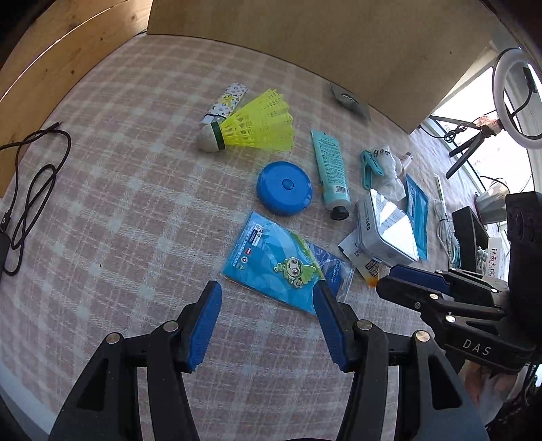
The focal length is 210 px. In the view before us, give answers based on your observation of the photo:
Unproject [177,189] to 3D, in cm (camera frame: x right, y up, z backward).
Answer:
(-6.8, 3.0, -14.6)

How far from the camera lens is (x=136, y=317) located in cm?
11.1

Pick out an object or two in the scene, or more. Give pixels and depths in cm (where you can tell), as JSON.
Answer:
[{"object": "blue card packet", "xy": [288, 265], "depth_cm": 15.4}, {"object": "black storage box", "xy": [469, 234]}, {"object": "teal tube", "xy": [332, 170], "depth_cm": 18.3}]

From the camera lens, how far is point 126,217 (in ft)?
0.415

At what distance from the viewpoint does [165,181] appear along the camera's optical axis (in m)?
0.144

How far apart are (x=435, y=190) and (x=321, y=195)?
0.276 meters

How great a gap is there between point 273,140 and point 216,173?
0.175ft

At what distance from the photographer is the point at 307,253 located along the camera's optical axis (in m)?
0.162

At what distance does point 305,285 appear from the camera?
154mm

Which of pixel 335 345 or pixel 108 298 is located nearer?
pixel 335 345

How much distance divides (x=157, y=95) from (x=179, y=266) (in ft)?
0.580

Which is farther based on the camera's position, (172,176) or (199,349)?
(172,176)

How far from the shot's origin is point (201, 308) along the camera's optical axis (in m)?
0.083

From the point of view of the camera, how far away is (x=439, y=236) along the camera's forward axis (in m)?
0.250

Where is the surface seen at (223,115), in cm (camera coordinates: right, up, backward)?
(-4.1, 10.4, -16.8)

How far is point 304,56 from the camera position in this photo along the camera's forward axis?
236mm

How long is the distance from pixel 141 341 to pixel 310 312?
123 mm
